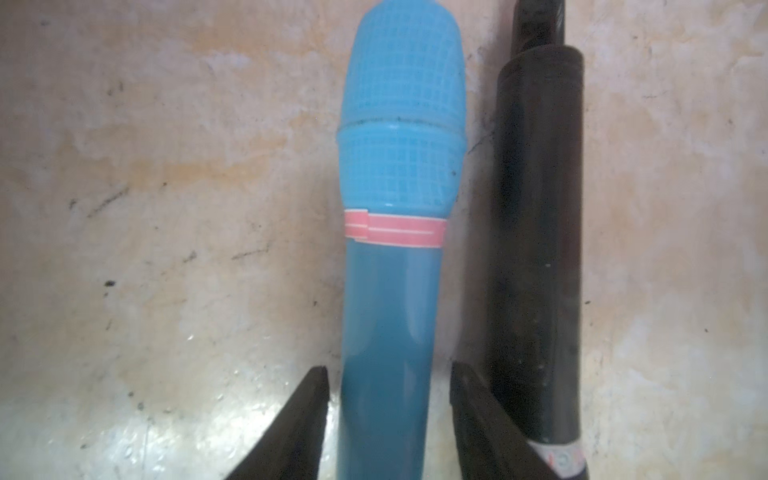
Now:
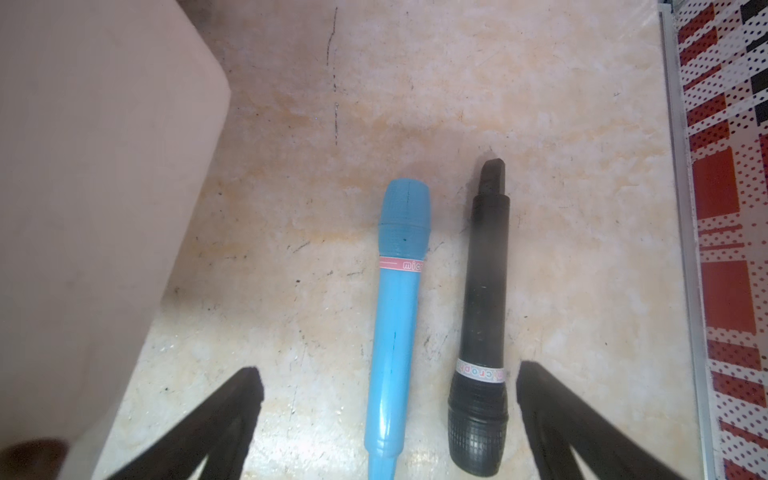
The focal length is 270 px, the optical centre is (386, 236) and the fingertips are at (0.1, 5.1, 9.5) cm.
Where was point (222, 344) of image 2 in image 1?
out of view
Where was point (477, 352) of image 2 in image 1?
[536, 412]
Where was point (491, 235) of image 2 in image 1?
[547, 147]
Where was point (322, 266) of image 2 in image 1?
[168, 244]
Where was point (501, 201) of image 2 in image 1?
[570, 65]
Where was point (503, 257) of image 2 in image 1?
[576, 198]
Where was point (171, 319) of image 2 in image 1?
out of view
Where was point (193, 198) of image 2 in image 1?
out of view
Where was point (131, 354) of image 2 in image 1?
out of view
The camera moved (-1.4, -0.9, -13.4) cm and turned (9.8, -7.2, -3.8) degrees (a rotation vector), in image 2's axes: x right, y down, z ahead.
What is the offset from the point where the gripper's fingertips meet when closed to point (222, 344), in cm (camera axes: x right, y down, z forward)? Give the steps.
Same point in image 1: out of view, so can't triangulate
Depth by eye ≈ 23.7 cm
Right of the camera ≈ -14.5 cm
Down from the camera ≈ 8.9 cm
Offset = (right, down, depth) - fingertips = (-14.5, 8.9, 23.7) - (0.1, 5.1, 9.5) = (-14.6, 3.8, 14.2) cm
If I closed now, would that point be between the fingertips? no
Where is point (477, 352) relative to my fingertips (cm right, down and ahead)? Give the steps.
Same point in image 1: (536, 412)
Lens distortion: small
Corrected for the turn = (536, 412) rotated by (-9.8, 7.2, 3.8) degrees = (596, 522)
Parallax in y = 522 - 352 = 170 px
Pixels from centre = 522 - 236 = 286 px
Depth = (focal length · move down - pixels from centre · move ahead) / parallax = (270 · (-0.9) - 286 · (-13.4)) / 170 = (-243 - (-3832.4)) / 170 = 3589.4 / 170 = 21.1 cm
Right of the camera ≈ 7.1 cm
Down from the camera ≈ 8.5 cm
Offset = (right, down, depth) - fingertips = (7.1, 8.5, 21.1) - (0.1, 5.1, 9.5) = (7.0, 3.4, 11.6) cm
If I closed now, would that point be between the fingertips? no
